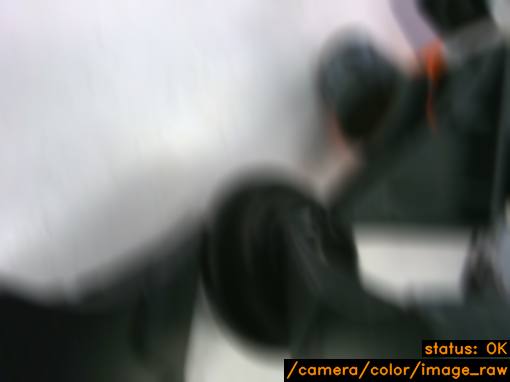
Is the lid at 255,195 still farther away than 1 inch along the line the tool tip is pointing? no
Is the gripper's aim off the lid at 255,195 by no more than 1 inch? yes
